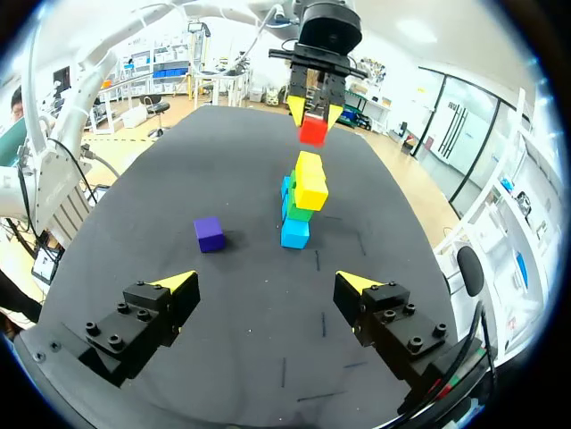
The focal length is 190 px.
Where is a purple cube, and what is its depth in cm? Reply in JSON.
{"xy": [209, 231], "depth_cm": 21.0}
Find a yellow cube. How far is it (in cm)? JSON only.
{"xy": [312, 192], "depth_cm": 20.5}
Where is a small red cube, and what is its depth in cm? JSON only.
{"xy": [314, 127], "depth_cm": 20.9}
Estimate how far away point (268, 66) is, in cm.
315.3
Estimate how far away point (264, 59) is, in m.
3.048
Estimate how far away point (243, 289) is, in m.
0.198
